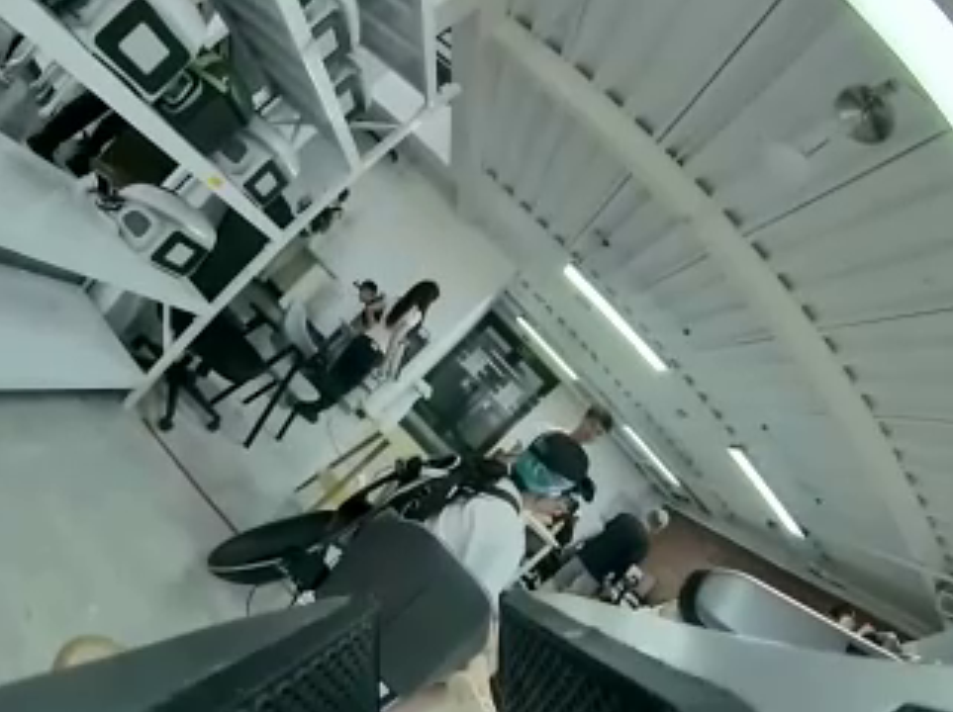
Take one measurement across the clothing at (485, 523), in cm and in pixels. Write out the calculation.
True span ~ 24.2 cm
Edges: (464, 499), (520, 564)
Span in pixels = sqrt((520 - 464)**2 + (564 - 499)**2) = 86 px
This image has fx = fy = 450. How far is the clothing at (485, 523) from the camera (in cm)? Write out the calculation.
Depth = focal length * true span / span in pixels = 450 * 24.2 / 86 = 126.6 cm
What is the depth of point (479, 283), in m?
4.962
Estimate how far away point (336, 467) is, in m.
2.480
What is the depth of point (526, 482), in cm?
137.3
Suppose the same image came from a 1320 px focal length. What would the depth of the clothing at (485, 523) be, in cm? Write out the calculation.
Depth = focal length * true span / span in pixels = 1320 * 24.2 / 86 = 371.4 cm
